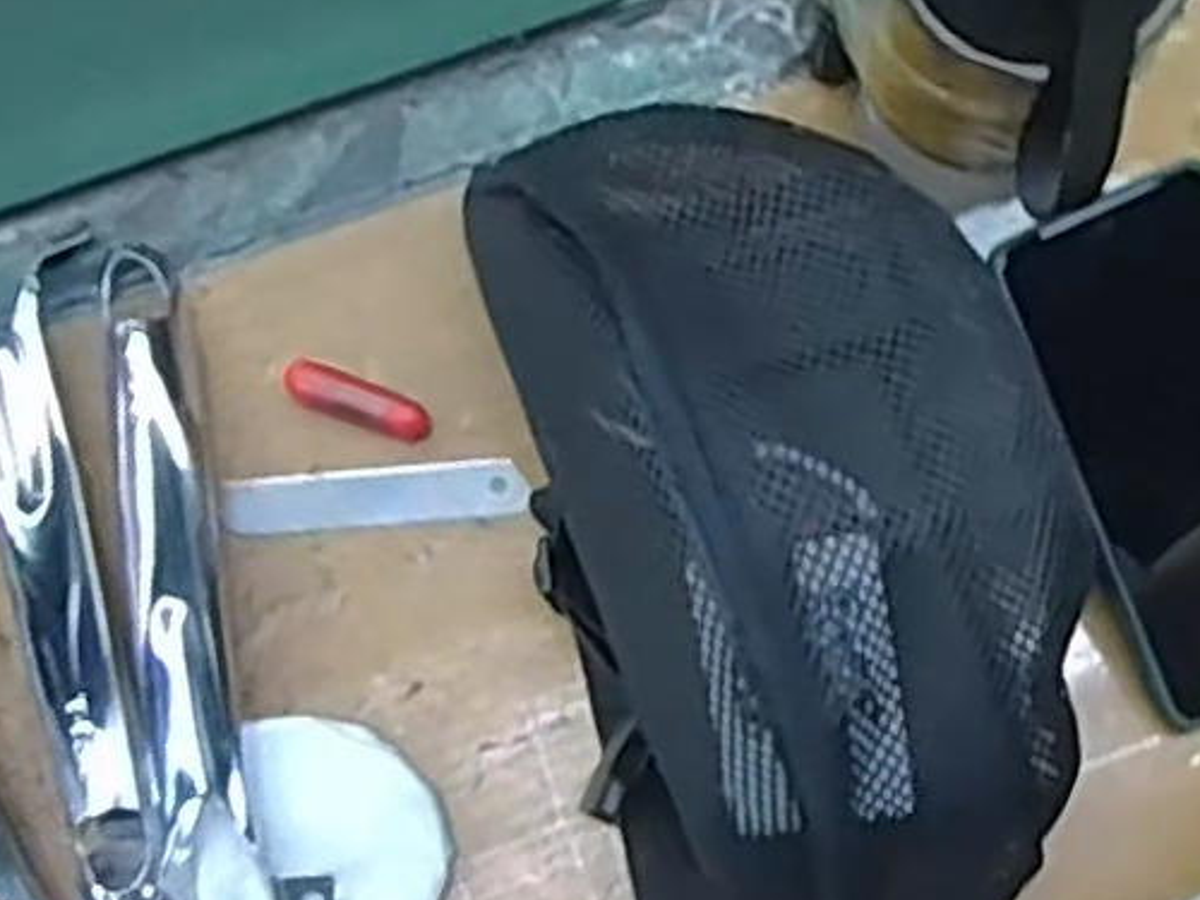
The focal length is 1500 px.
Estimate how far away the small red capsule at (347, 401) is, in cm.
48.4
